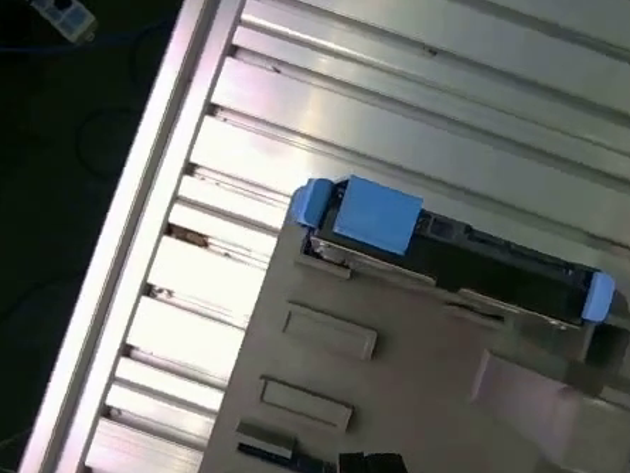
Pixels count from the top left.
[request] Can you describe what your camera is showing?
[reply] I see a grey tray-like fixture with raised slots, holding a long black part with blue pieces on it, on a slotted silver surface beside a dark area.
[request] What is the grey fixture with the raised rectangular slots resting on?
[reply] It is resting on the shiny, grooved silver surface.
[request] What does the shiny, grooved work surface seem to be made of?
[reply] Metal, probably aluminium
[request] Could you estimate how far the point seen at (462, 251) is from the camera, in millimetres? Roughly is fine.
[reply] 194
[request] What's the length of the vector from the surface at (255, 220) to the point seen at (462, 251), in millimetres? Roughly is fine.
[reply] 183
